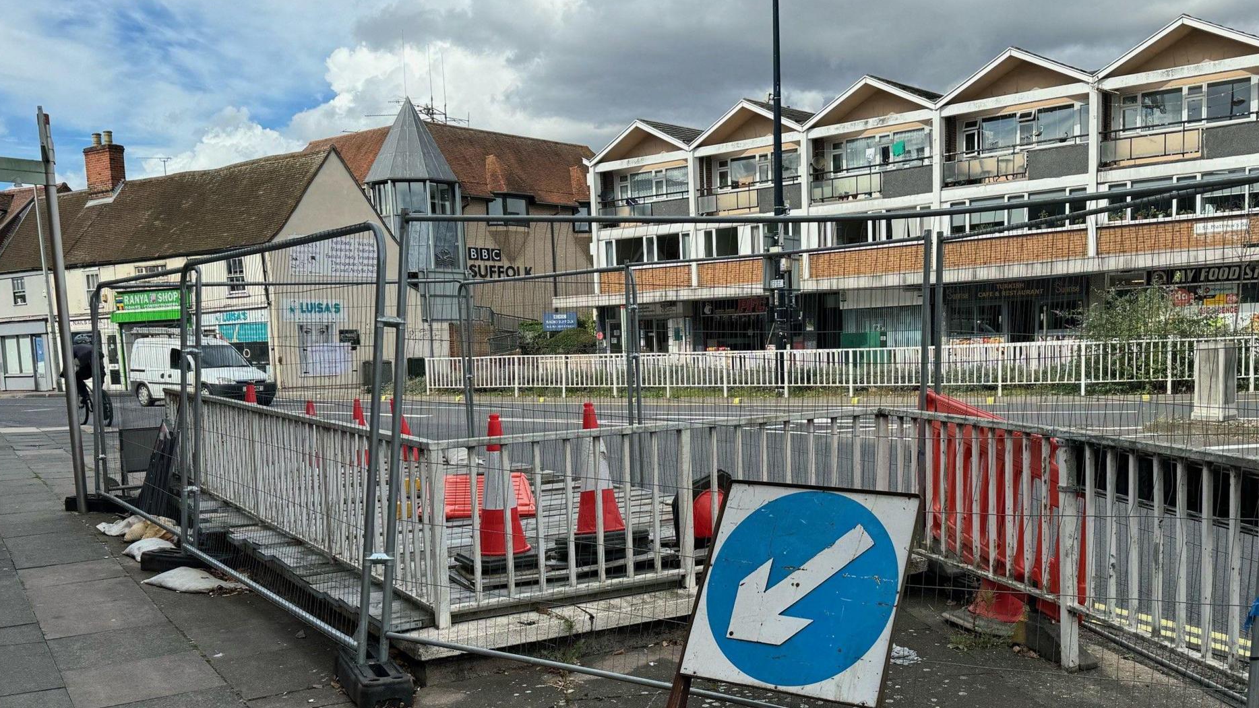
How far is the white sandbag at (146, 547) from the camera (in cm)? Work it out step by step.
Edge pixels: (124, 553), (174, 545)
Physical size: about 35.9 cm
Apparent size = sqrt((174 - 124)^2 + (553 - 545)^2) = 51 px
Focal length: about 1160 px
Distance = focal length * physical size / apparent size = 1160 * 35.9 / 51 = 816.5 cm
